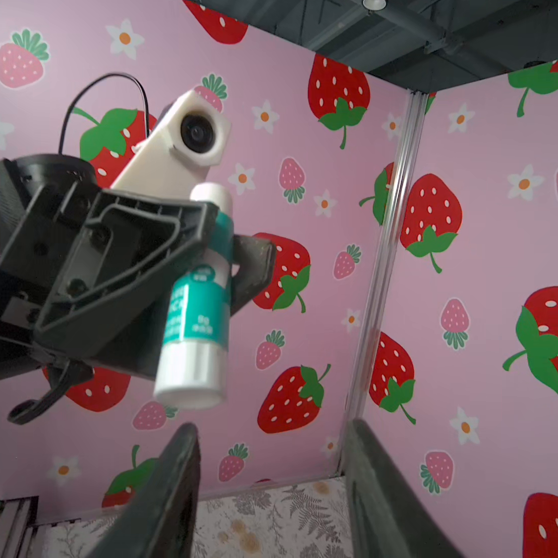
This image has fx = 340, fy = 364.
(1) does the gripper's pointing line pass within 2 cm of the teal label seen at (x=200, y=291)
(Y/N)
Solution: N
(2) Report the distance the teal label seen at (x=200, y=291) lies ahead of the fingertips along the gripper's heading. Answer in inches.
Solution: Estimated 1.0 in.
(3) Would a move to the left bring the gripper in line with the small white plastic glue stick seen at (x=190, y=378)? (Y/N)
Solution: Y
